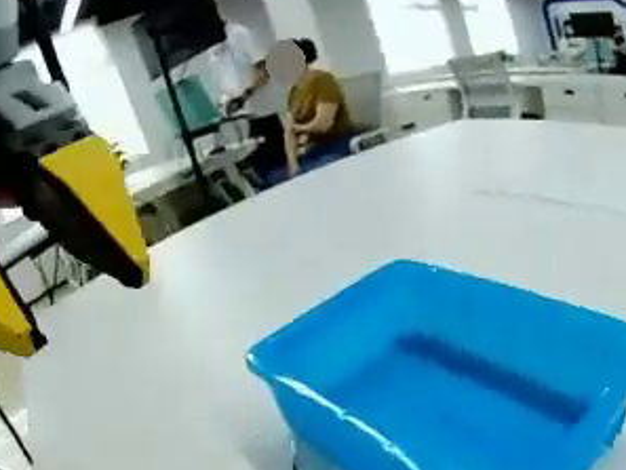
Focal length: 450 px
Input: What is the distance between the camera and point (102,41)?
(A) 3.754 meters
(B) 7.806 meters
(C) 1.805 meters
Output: (A) 3.754 meters
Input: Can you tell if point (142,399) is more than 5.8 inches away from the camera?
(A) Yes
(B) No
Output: (A) Yes
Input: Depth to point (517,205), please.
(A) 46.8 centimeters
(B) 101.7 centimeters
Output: (A) 46.8 centimeters
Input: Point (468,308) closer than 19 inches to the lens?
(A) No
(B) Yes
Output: (B) Yes
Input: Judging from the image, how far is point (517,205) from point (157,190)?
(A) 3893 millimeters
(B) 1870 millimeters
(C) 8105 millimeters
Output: (B) 1870 millimeters
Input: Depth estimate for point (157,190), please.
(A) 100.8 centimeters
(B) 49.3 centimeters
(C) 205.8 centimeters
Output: (C) 205.8 centimeters
